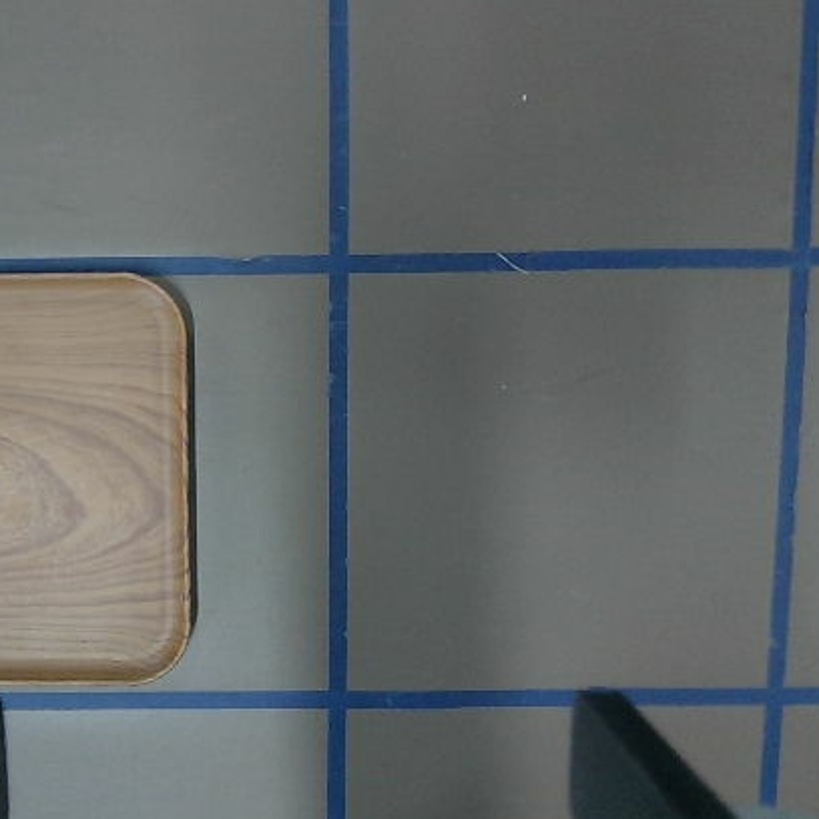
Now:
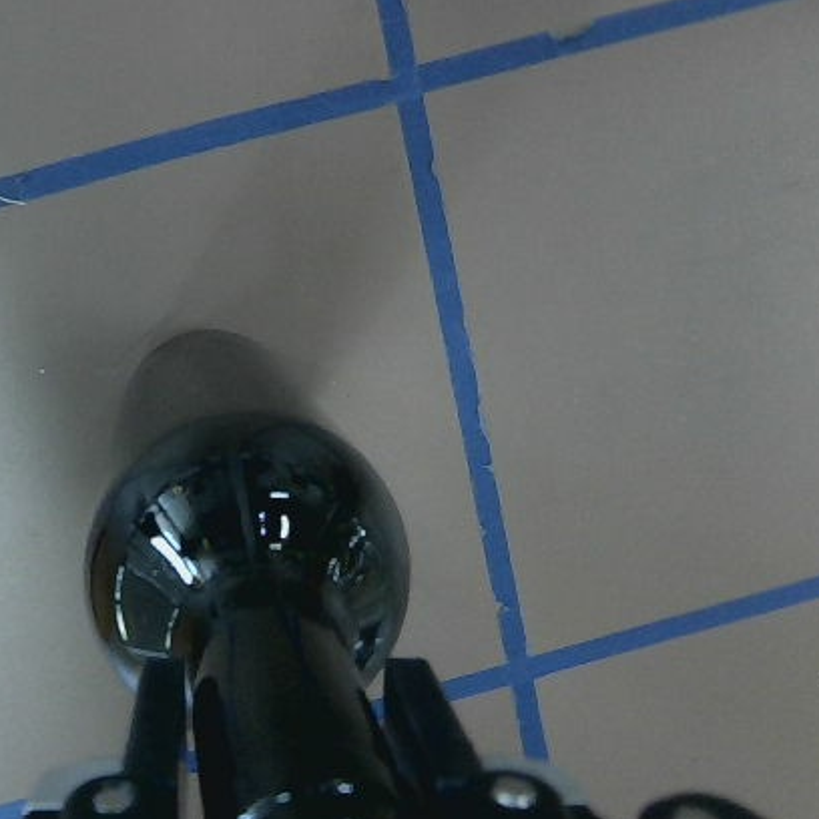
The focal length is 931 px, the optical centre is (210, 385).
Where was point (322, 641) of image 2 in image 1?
moved
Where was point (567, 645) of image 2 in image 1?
[814, 684]
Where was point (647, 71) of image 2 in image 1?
out of view
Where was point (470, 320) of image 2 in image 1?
[804, 426]
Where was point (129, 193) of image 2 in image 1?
[597, 283]
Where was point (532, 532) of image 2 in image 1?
[810, 592]
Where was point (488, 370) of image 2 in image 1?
[808, 465]
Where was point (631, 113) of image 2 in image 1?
out of view
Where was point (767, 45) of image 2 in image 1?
out of view
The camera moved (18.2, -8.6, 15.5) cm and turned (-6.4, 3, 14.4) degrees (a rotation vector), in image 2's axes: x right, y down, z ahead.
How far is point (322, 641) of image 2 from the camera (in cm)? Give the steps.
Same point in image 1: it moved, so can't triangulate
Depth by eye ≈ 16.0 cm
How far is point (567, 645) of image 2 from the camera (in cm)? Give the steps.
Same point in image 1: (814, 684)
Lens distortion: small
With the camera's turn undone = (814, 684) rotated by (6.4, -3, -14.4) degrees = (776, 423)
Disparity in y = 423 − 645 = -222 px
Pixels from centre = 423 − 385 = 38 px
Depth = (focal length × move down − pixels from centre × move ahead) / disparity = (931 × (-8.6) − 38 × 15.5) / (-222) = (-8006.6 − 589) / (-222) = -8595.6 / (-222) = 38.7 cm
